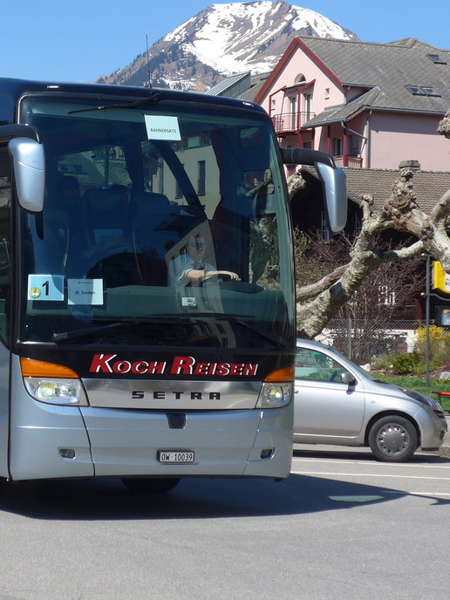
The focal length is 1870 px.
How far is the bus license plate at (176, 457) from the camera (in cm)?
1492.9
